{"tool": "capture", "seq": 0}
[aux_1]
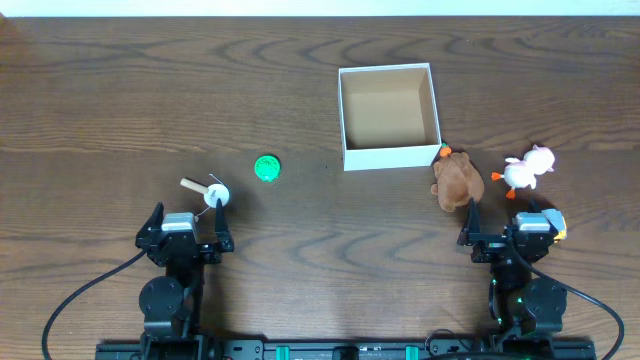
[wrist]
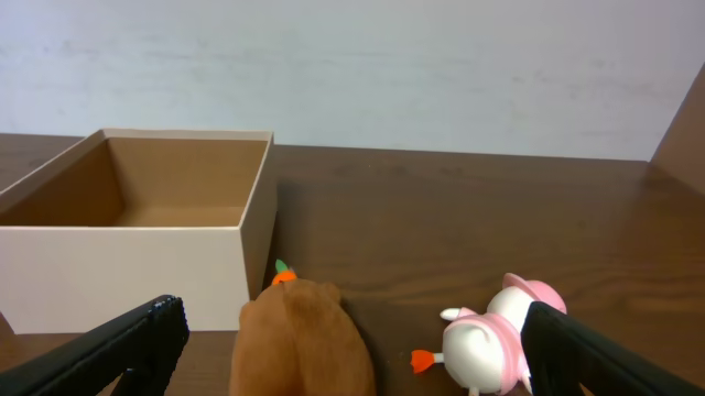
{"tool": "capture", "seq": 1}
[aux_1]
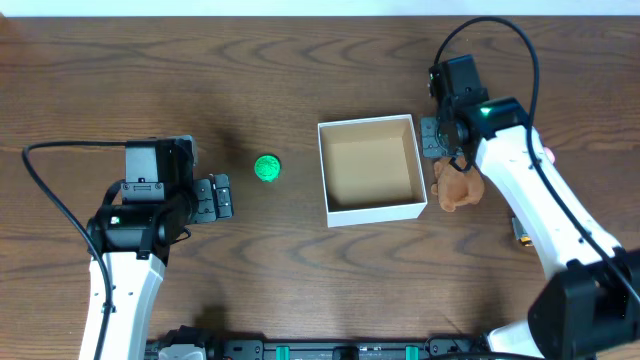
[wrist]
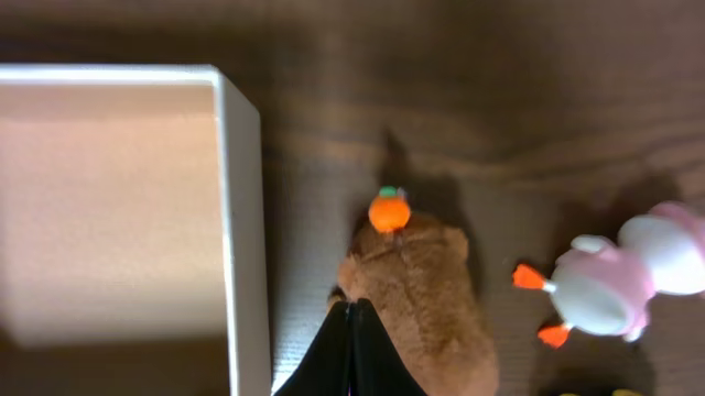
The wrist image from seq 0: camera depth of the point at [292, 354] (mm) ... 191
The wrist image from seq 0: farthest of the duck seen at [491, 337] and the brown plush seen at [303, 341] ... duck
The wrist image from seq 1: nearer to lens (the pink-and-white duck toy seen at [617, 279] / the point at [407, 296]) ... point at [407, 296]
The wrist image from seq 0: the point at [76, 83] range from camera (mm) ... 563
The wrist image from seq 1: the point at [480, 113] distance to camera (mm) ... 238
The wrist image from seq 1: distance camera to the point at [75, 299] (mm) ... 220
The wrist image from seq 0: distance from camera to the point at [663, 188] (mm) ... 548
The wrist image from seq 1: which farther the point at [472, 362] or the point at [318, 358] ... point at [472, 362]
